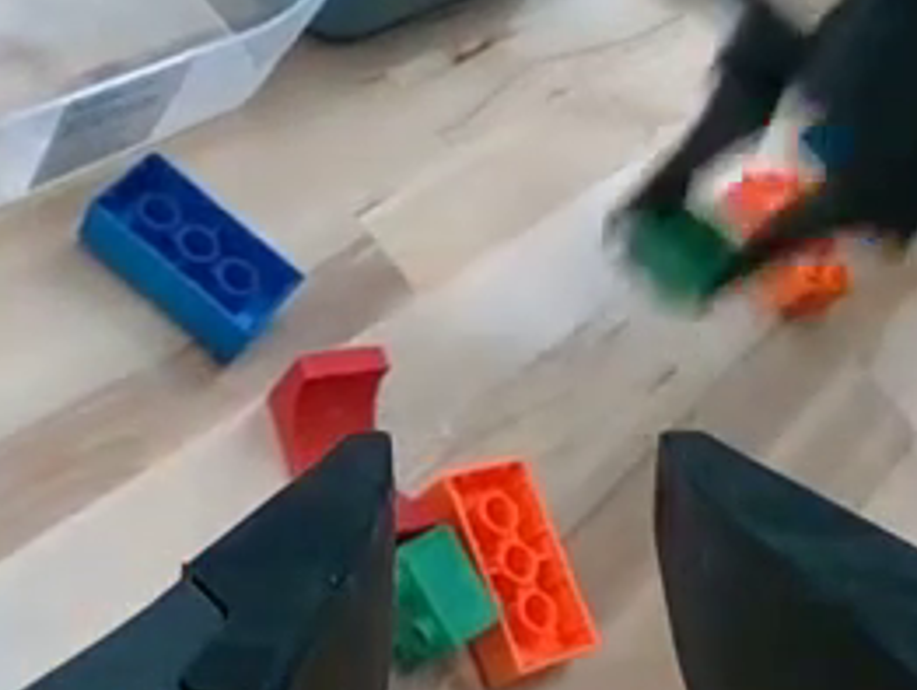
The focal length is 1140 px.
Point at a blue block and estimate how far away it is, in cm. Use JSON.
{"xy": [162, 232], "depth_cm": 36.3}
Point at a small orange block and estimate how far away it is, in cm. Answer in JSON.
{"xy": [502, 523], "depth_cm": 36.9}
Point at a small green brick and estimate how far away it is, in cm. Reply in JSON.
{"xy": [449, 611], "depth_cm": 32.8}
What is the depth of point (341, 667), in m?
0.07
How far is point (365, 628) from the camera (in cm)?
8.4
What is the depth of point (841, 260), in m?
0.52
